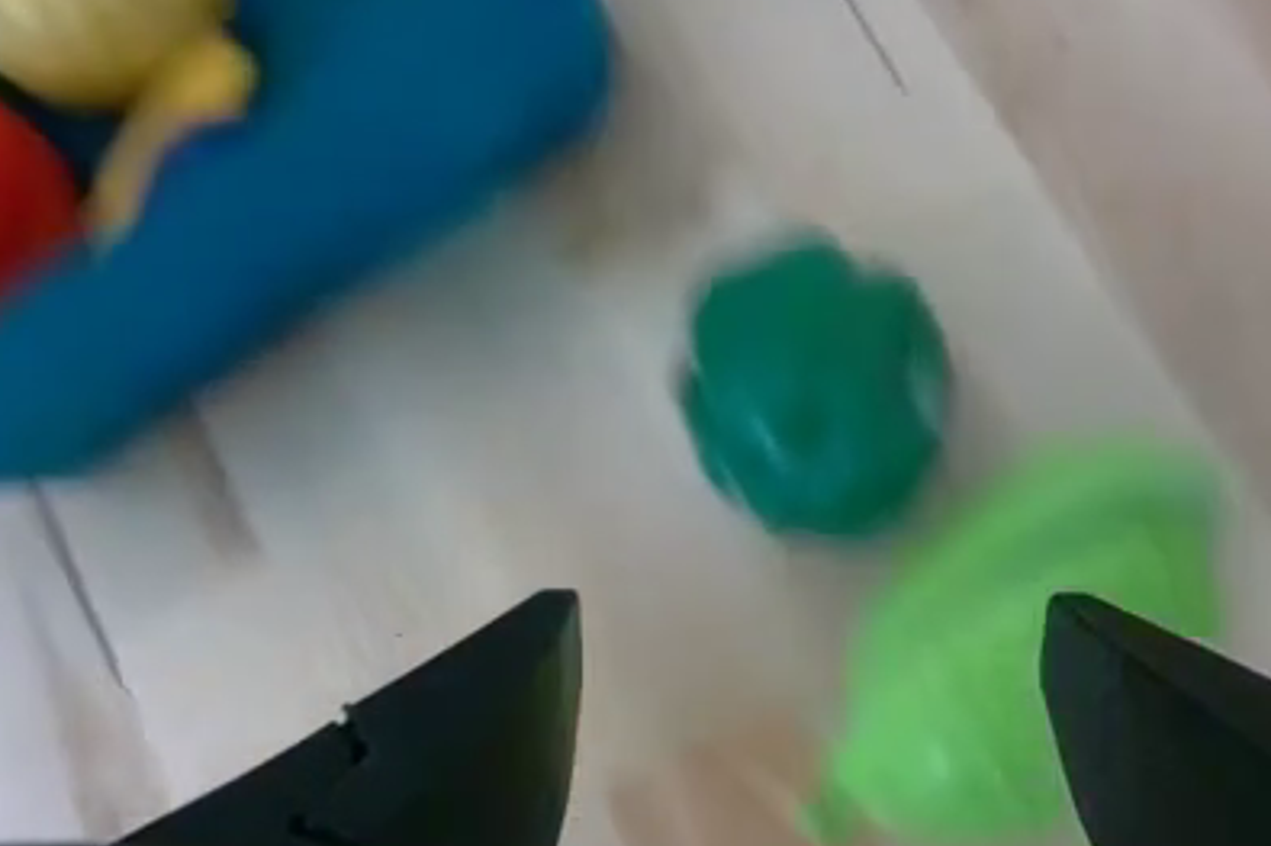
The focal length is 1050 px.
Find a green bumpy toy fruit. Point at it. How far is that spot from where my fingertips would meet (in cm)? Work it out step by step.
Where the fingertips would meet: at (816, 638), depth ~ 11.0 cm
Green bumpy toy fruit: at (815, 381), depth ~ 18.0 cm
Ahead = object depth - fingertip depth = 18.0 - 11.0 = 7.0 cm
Right of the fingertips ~ 0.6 cm
Down from the fingertips ~ -3.2 cm
Straight-line distance = sqrt(ahead**2 + right**2 + down**2) = sqrt(7.0**2 + 0.6**2 + (-3.2)**2) = 7.7 cm
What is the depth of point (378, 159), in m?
0.196
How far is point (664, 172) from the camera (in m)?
0.230
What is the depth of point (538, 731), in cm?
8.8
